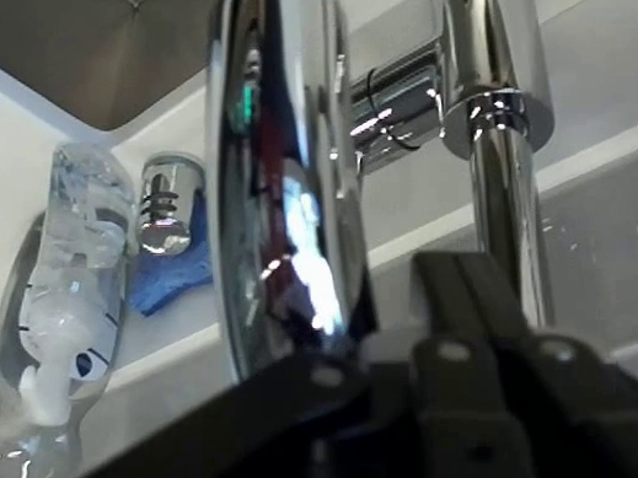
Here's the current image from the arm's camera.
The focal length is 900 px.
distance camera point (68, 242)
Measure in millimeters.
588 mm
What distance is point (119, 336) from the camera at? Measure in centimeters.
64.8 cm
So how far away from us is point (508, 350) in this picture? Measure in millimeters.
133 mm
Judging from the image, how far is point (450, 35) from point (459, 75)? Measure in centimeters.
3.0 cm
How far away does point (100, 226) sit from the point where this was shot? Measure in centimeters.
60.1 cm
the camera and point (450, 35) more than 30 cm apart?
yes
